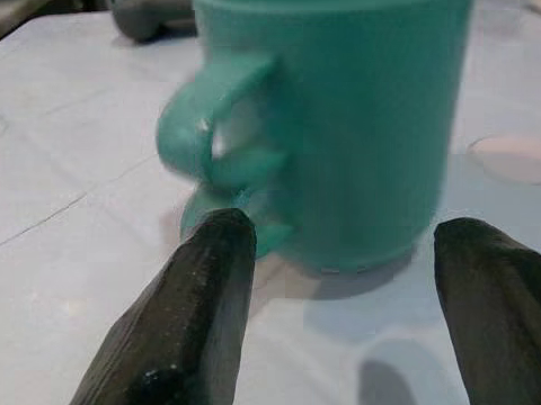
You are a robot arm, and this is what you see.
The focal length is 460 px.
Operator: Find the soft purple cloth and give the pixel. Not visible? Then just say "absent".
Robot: absent
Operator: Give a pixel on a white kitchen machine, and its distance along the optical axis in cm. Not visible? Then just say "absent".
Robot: absent
Operator: closer to camera: the teal mug seen at [331, 106] or the surface at [298, 379]? Not visible? Then just say "absent".
Robot: teal mug seen at [331, 106]
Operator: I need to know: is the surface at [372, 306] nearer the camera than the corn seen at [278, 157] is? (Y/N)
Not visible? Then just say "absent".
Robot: absent
